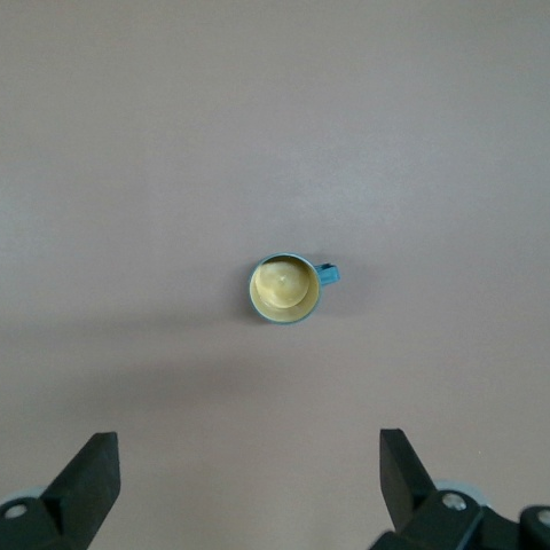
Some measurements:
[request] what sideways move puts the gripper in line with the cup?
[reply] Right by 2.7 cm.
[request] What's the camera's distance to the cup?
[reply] 59.5 cm.
